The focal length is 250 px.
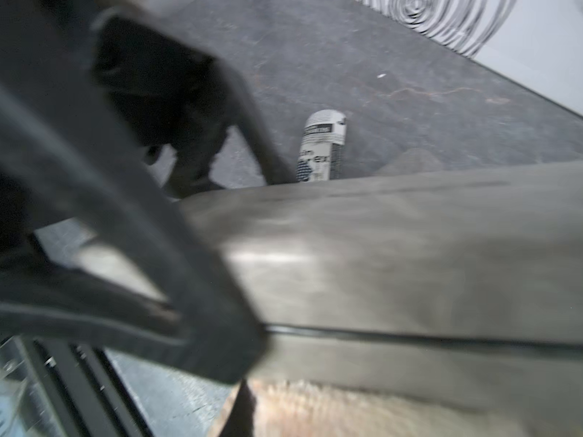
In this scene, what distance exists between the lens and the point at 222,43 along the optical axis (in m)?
0.479

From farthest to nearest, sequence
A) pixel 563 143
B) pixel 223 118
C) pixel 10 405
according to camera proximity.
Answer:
1. pixel 563 143
2. pixel 10 405
3. pixel 223 118

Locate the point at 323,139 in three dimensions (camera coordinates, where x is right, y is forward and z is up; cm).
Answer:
(4.4, 34.9, 10.5)

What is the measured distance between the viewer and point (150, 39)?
0.073 meters

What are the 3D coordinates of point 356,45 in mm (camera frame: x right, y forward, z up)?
(124, 473, 309)

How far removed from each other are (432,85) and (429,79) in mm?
13

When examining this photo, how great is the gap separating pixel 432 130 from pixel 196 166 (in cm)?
40.5

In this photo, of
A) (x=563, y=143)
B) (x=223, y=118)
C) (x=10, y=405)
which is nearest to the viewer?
(x=223, y=118)

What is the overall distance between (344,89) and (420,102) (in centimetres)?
12.9

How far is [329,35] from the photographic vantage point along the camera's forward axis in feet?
1.589

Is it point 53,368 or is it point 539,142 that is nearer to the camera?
point 53,368

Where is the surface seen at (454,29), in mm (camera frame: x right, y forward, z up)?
(308, 473, 334)

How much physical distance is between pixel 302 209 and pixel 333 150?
0.949 ft

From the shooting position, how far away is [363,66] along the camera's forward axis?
17.78 inches

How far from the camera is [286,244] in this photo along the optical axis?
0.173 feet

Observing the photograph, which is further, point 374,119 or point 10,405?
point 374,119

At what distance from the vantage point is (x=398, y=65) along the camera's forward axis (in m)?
0.452

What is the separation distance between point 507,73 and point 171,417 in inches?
28.11

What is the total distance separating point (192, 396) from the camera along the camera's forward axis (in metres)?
0.270

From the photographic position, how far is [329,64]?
455 mm

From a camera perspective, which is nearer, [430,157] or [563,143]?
[430,157]

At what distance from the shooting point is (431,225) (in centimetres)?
5.1

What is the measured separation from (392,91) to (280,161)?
411 mm
